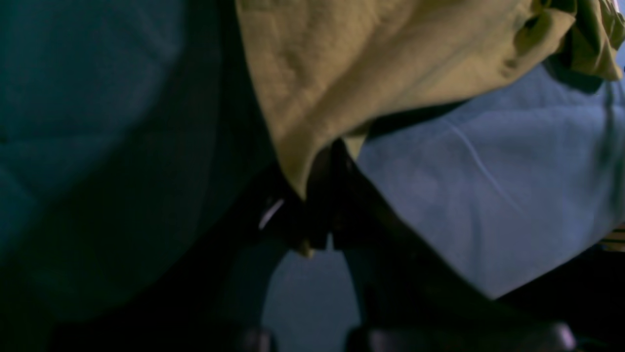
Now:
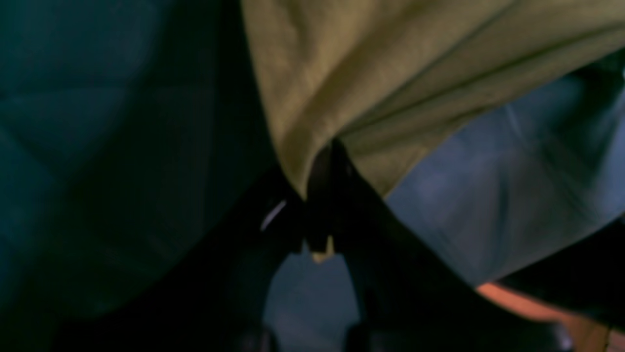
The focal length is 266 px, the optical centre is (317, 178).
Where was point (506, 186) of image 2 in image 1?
[477, 216]
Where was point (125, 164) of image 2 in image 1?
[119, 202]
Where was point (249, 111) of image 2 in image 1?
[238, 152]
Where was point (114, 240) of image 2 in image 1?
[102, 276]
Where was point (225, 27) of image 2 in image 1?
[218, 79]
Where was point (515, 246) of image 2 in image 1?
[491, 274]
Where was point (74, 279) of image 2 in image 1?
[59, 318]
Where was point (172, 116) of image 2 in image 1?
[166, 157]
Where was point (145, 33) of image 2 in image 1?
[145, 84]
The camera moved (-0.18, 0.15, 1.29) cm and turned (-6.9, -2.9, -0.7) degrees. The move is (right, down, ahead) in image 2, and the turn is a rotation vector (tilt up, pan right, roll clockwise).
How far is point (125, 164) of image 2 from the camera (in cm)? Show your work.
Match in image 1: (119, 202)
Lens distortion: small
Corrected for the turn = (119, 202) rotated by (6.9, 2.9, 0.7) degrees = (140, 167)
Shift in x = 140 - 125 = 15 px
Pixels from centre = 140 - 317 = -177 px
Depth = (focal length * move right - pixels from centre * move ahead) / shift = (266 * (-0.18) - (-177) * 1.29) / 15 = (-47.88 - (-228.33)) / 15 = 180.45 / 15 = 12.0 cm
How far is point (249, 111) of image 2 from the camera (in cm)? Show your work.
Match in image 1: (238, 152)
Lens distortion: small
Corrected for the turn = (238, 152) rotated by (6.9, 2.9, 0.7) degrees = (252, 119)
Shift in y = 119 - 111 = 8 px, too small to triangulate
Depth: about 14.6 cm
